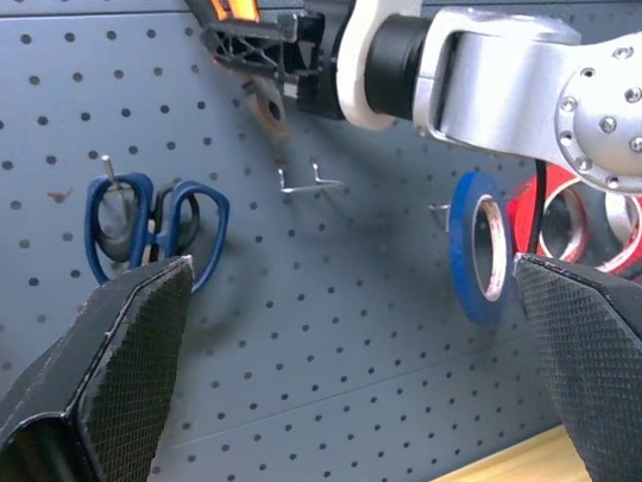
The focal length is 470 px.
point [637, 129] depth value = 17 centimetres
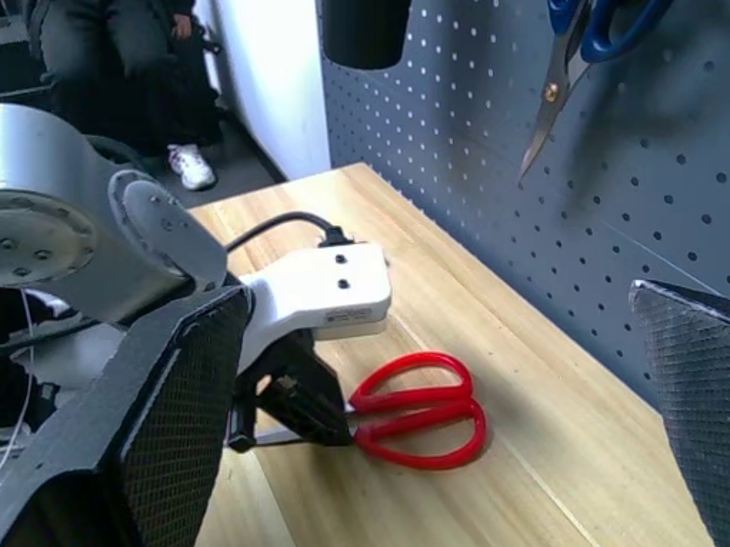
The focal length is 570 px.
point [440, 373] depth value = 39 centimetres
